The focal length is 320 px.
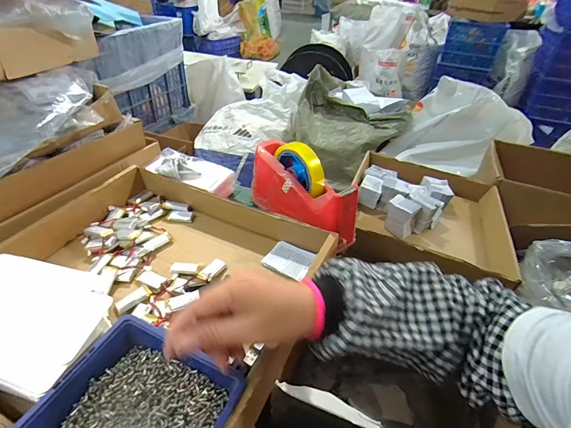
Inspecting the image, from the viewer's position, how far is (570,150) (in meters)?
1.15

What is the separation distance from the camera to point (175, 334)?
0.772ft

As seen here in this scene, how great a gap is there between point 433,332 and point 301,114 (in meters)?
1.17

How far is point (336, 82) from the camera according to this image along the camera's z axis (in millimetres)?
1495

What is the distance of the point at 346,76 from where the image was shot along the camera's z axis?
200.9 cm

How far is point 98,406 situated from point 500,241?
0.78 metres

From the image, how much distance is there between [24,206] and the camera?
0.47 m

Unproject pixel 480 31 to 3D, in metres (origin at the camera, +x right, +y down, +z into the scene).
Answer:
(1.315, -1.230, 2.160)

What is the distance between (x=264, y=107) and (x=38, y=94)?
913 mm

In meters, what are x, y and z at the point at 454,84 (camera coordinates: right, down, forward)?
(0.653, -0.499, 1.239)

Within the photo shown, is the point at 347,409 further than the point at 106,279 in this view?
Yes

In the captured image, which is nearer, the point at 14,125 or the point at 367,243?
the point at 14,125

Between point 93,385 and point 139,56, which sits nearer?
point 93,385

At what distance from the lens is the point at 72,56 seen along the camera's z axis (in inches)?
22.92

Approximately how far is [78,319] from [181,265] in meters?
0.14

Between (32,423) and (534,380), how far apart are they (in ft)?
1.25

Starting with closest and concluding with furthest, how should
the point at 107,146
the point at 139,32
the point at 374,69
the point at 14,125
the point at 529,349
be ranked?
the point at 529,349 < the point at 14,125 < the point at 107,146 < the point at 139,32 < the point at 374,69

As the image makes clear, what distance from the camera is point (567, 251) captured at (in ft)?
2.35

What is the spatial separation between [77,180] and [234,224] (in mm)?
273

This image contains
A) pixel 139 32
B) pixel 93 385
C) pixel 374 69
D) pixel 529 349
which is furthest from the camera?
pixel 374 69

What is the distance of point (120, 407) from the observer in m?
0.28

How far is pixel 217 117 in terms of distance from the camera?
4.380ft

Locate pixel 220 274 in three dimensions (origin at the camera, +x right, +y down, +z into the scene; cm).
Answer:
(-9.0, 8.3, 44.3)
